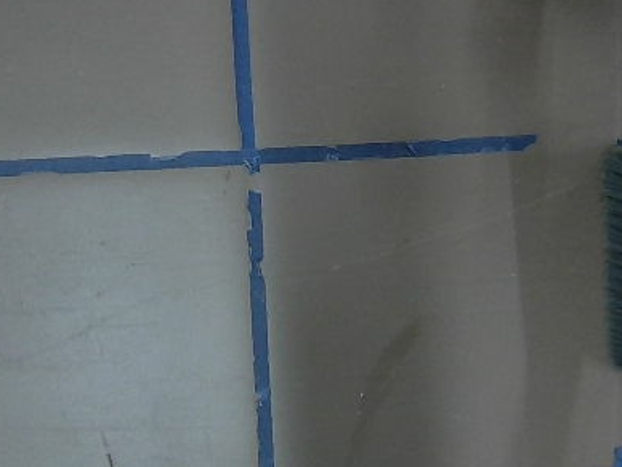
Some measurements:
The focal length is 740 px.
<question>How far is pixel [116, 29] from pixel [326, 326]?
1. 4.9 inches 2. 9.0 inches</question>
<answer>2</answer>
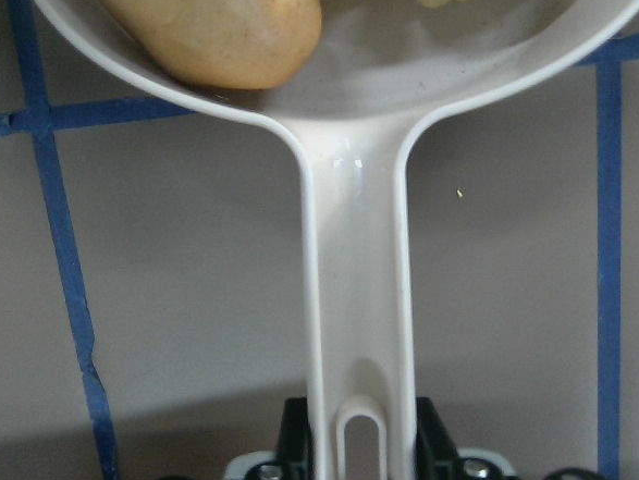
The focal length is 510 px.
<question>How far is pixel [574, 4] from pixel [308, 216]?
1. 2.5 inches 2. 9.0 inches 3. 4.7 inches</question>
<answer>3</answer>
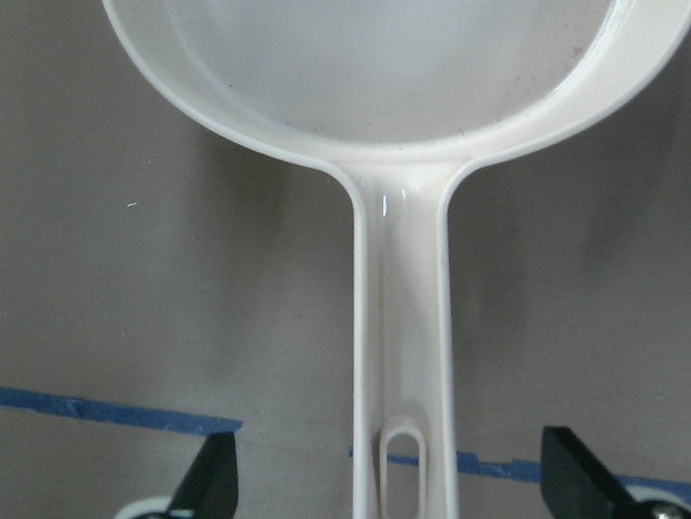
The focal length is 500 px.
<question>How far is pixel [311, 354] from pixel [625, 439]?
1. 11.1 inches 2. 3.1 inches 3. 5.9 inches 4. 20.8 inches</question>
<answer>3</answer>
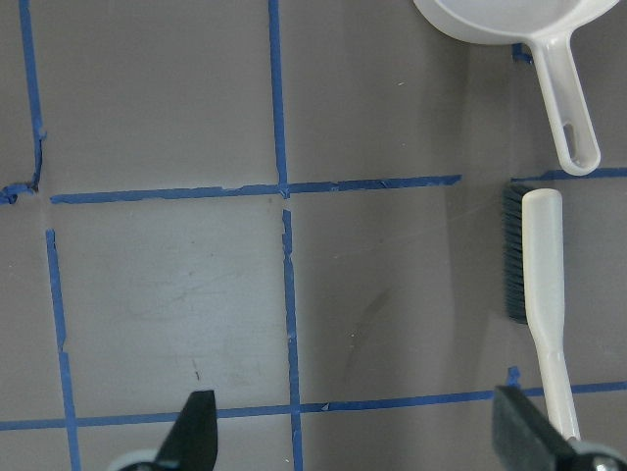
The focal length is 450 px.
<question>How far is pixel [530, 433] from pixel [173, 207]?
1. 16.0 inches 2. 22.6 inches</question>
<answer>1</answer>
